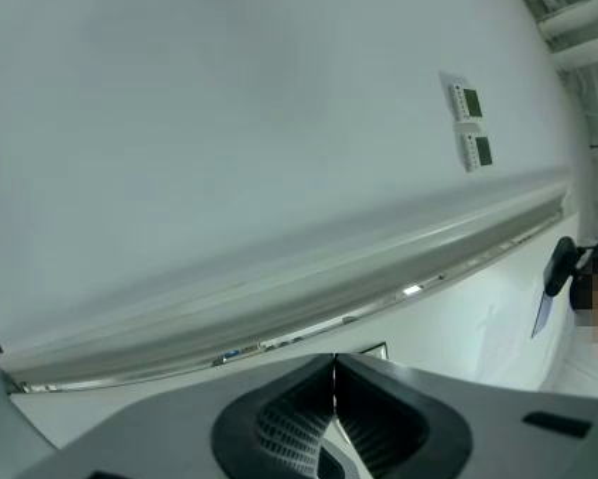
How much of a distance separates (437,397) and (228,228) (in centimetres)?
31.1

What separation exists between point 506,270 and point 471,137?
305mm

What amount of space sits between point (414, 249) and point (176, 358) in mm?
453

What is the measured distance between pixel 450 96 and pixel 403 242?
317 mm

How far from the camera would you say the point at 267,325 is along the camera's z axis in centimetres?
32.2

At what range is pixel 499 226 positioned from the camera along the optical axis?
1.094 ft

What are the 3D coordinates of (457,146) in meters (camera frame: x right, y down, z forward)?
(0.299, -0.186, 0.322)

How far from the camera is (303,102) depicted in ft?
0.975

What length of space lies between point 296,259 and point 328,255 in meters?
0.050

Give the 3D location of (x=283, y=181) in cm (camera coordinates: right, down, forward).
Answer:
(-2.4, -8.6, 31.2)

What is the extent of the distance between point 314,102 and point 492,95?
1.421 ft

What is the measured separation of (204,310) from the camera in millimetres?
320

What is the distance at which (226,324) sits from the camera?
0.323 m

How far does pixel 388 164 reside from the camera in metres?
0.318

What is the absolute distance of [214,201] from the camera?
30.8cm

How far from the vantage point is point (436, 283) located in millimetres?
314

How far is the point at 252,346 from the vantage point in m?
0.313

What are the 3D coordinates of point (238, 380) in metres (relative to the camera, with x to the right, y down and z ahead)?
(-0.026, 0.055, 0.075)

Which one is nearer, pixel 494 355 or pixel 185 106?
pixel 185 106
